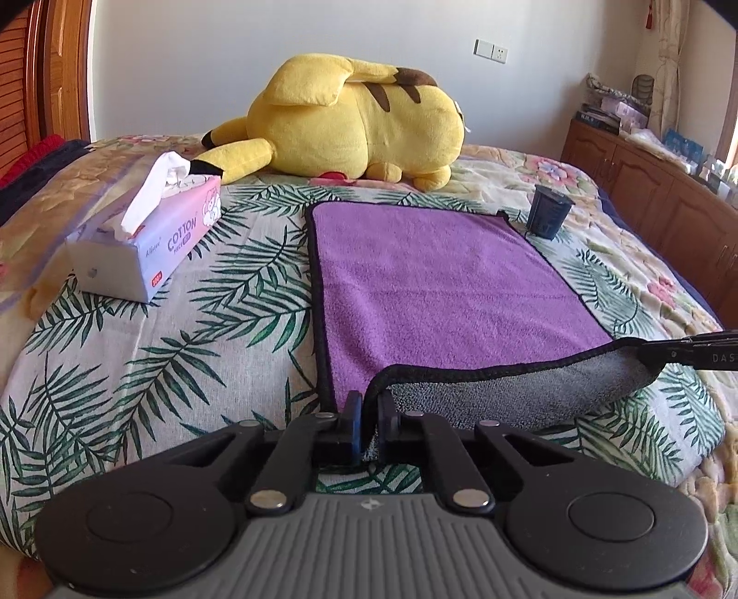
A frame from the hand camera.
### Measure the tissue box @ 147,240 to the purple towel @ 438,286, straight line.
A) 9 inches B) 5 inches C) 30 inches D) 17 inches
A

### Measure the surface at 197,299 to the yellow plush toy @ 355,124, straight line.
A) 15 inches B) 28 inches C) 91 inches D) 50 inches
A

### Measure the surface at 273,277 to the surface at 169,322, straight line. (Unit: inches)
4 inches.

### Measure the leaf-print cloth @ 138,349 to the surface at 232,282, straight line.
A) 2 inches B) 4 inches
B

